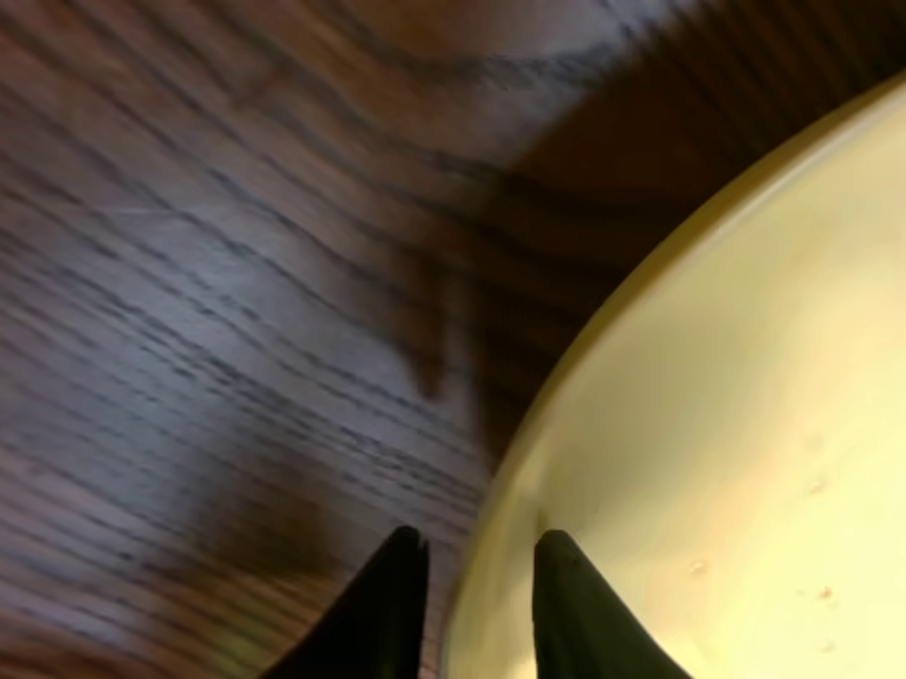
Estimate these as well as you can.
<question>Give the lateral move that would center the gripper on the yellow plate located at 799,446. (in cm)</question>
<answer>right by 5.4</answer>
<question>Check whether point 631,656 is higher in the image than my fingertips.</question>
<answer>no</answer>
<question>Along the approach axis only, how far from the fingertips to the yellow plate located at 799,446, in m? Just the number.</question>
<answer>0.012</answer>
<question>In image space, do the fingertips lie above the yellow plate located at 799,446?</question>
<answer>no</answer>
